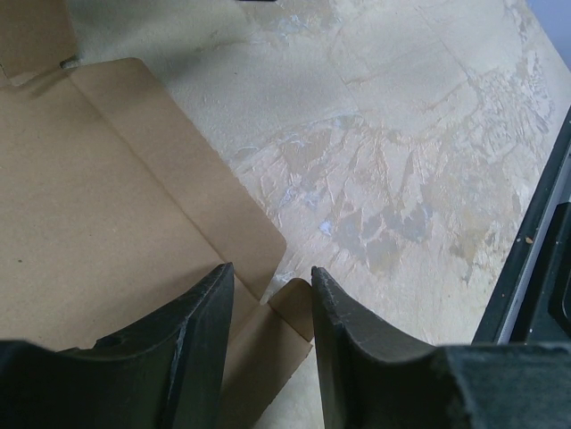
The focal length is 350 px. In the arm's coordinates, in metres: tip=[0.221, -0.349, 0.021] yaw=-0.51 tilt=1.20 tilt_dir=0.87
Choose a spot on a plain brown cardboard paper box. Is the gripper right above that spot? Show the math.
Plain brown cardboard paper box: pixel (121, 207)
Going straight down, the gripper lands at: (259, 279)
Error right in the picture ≈ -0.062 m
Error up in the picture ≈ 0.024 m
Picture right, in the arm's axes = (cos(yaw), sin(yaw)) = (cos(-0.51), sin(-0.51)) = (0.873, -0.488)
Picture up, in the arm's axes = (-sin(yaw), cos(yaw)) = (0.488, 0.873)
Move = error right × picture right + error up × picture up = -0.062 × (0.873, -0.488) + 0.024 × (0.488, 0.873) = (-0.042, 0.051) m
Target = tip + move = (0.221, -0.349) + (-0.042, 0.051) = (0.179, -0.298) m
Length of the move = √((-0.042)² + 0.051²) = 0.066 m
Lined up (within 0.02 m)? 0.066 ≥ 0.02, so no
